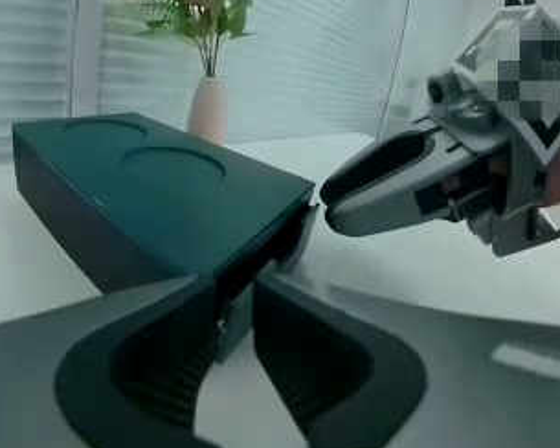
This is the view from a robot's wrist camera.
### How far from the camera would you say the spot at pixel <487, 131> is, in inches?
5.7 in

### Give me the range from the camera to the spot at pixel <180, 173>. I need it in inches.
7.4 in

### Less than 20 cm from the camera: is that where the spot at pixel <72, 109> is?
No

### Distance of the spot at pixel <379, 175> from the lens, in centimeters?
23.3 cm

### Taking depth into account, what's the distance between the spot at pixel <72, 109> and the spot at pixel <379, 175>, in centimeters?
34.3 cm

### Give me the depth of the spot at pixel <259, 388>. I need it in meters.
0.152 m

